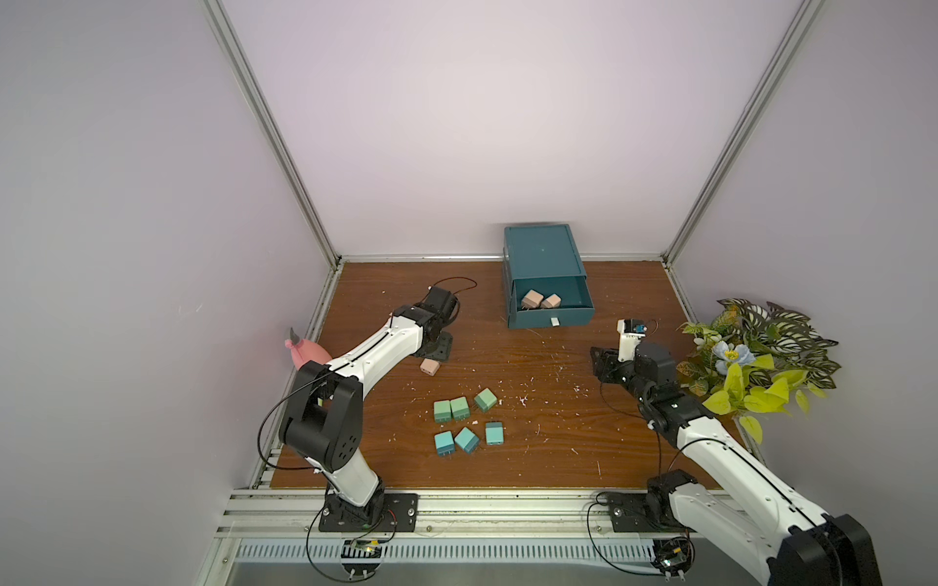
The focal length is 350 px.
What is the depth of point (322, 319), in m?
1.112
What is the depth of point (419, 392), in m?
0.933
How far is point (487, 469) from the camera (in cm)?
80.9
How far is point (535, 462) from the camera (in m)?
0.815
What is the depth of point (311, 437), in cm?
46.9
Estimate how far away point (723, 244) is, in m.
0.986
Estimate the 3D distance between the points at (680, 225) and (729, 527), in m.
0.885
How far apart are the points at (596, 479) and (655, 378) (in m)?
0.327
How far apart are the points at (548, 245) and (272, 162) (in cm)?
77.4
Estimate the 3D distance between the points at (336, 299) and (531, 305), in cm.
64.6
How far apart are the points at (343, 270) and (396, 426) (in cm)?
59.3
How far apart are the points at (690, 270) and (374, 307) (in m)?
1.100
